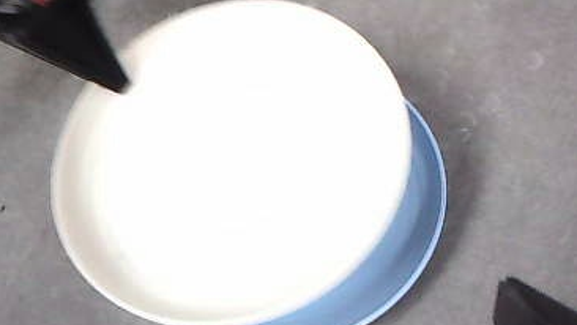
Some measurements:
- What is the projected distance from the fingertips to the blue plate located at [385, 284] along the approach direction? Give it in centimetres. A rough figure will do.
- 24 centimetres.
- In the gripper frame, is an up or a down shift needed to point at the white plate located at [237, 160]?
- Down.
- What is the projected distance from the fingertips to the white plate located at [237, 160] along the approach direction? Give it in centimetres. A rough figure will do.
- 25 centimetres.
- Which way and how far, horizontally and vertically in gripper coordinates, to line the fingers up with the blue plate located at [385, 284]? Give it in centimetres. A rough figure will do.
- Right 9 centimetres, then down 15 centimetres.
